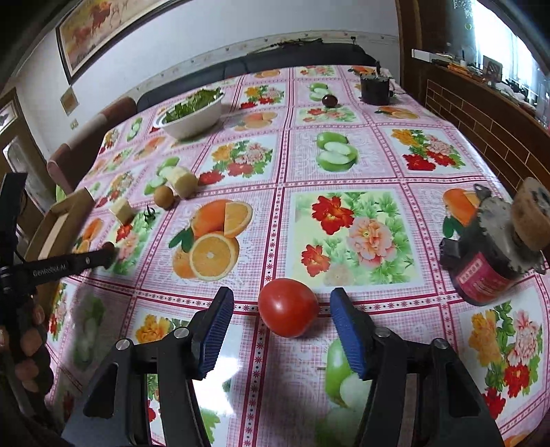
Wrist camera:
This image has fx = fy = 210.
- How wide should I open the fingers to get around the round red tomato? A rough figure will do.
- 3cm.
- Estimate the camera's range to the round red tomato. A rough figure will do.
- 11cm.
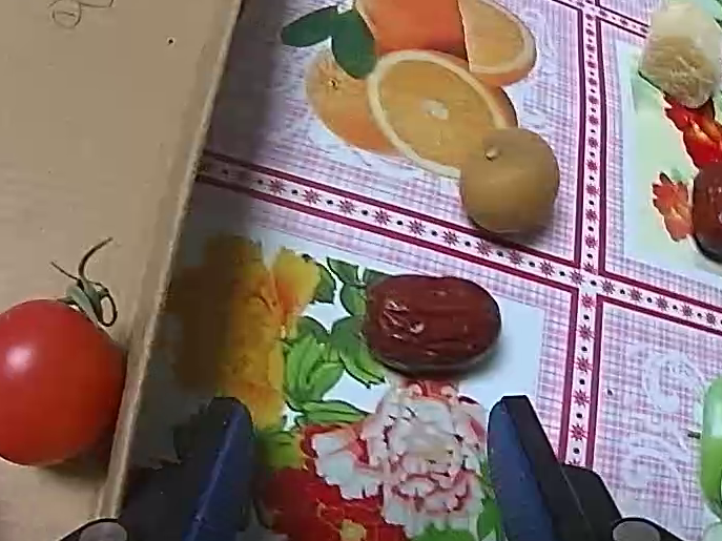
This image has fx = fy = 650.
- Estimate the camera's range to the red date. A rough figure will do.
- 14cm.
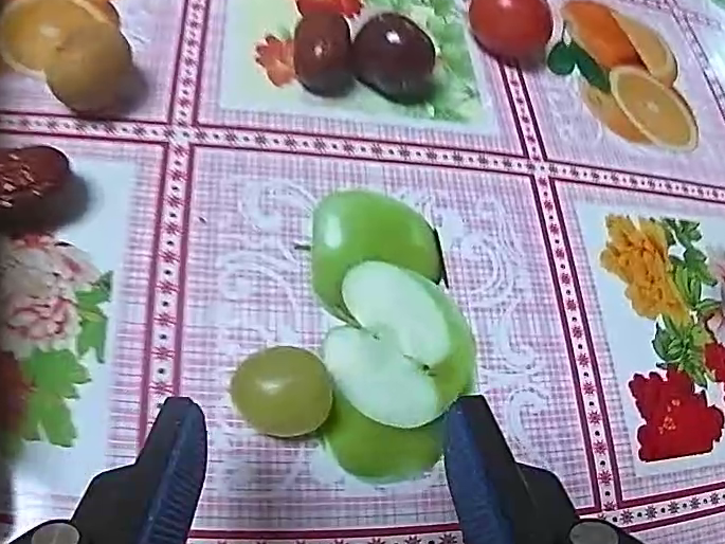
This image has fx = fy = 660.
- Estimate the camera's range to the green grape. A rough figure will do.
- 15cm.
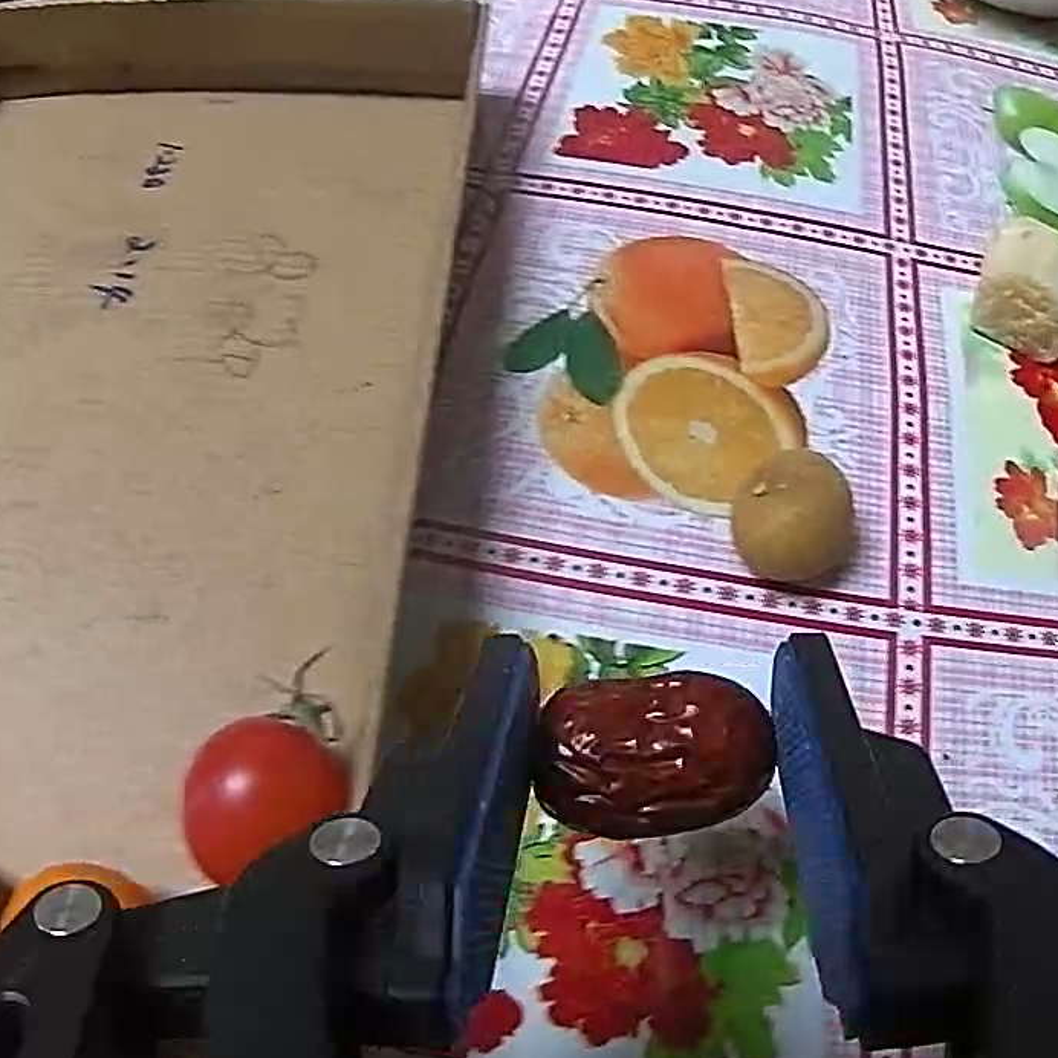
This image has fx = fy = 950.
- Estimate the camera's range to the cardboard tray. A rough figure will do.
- 21cm.
